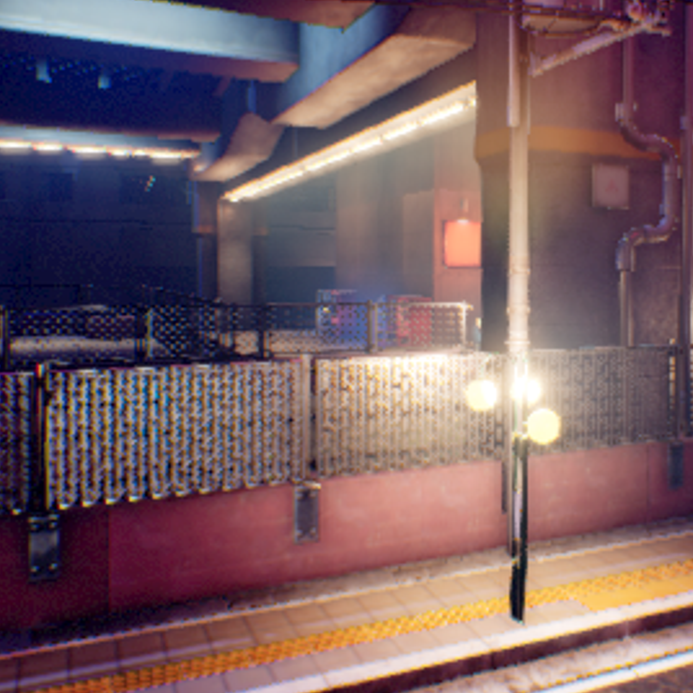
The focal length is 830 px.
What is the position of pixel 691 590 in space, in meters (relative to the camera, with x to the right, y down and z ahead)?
(3.43, 2.42, 7.83)

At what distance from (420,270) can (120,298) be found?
81.9 ft

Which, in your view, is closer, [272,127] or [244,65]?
[244,65]

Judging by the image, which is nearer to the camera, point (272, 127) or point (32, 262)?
point (272, 127)

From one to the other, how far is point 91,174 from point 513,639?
152 feet

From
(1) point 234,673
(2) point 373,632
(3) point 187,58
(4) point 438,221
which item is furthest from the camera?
(4) point 438,221

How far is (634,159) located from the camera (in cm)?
1105

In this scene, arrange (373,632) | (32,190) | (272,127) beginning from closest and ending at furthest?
(373,632) < (272,127) < (32,190)

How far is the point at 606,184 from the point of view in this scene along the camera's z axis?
10816 millimetres

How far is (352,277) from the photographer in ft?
125

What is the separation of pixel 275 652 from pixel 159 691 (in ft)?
3.03

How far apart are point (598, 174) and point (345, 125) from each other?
11.3 meters

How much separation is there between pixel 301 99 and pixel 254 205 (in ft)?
71.1

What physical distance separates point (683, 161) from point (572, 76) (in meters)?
2.08

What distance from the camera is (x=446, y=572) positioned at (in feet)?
28.7

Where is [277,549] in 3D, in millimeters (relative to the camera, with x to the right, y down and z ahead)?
(-574, 1968, 8605)

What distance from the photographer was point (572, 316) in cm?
1104

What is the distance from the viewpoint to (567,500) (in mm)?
9528

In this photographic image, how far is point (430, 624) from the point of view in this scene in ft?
24.6

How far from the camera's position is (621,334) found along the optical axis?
10955 mm

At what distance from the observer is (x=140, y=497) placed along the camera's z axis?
7.98m

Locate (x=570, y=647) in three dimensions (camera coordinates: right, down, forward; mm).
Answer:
(2008, 2638, 7210)

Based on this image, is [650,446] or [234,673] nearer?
[234,673]
